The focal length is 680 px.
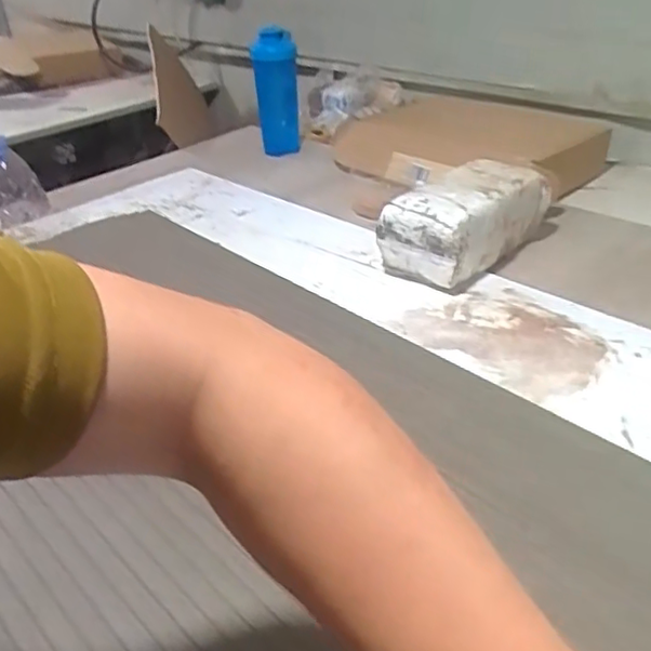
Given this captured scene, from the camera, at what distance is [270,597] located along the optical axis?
1.370ft

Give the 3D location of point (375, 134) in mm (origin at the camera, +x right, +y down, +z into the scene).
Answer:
(95, -362, 1285)

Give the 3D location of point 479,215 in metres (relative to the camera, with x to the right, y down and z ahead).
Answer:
(0.189, -0.134, 0.831)

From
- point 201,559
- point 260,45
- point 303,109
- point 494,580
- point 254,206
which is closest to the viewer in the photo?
point 494,580

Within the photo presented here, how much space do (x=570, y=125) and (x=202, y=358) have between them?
4.287 ft

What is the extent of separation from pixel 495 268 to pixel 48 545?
66.7cm

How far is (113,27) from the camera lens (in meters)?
2.23

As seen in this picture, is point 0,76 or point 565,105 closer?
point 565,105

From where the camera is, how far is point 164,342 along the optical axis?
245mm

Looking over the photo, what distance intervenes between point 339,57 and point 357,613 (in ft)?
5.75

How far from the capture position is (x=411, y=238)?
2.790ft

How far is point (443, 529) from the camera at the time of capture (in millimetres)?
228

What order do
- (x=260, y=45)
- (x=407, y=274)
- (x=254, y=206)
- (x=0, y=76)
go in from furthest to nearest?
(x=0, y=76) > (x=260, y=45) > (x=254, y=206) > (x=407, y=274)

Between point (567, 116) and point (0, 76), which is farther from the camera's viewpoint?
point (0, 76)

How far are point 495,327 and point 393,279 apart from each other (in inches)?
6.94

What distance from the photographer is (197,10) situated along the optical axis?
2178 millimetres

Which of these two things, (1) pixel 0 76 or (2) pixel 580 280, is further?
(1) pixel 0 76

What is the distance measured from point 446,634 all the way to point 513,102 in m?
1.38

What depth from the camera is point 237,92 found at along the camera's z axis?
84.77 inches

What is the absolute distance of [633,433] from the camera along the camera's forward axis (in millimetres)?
640

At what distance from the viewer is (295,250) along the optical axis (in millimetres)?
1029

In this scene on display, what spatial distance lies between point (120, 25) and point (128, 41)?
52 millimetres

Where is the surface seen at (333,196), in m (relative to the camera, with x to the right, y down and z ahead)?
(0.014, -0.228, 1.195)
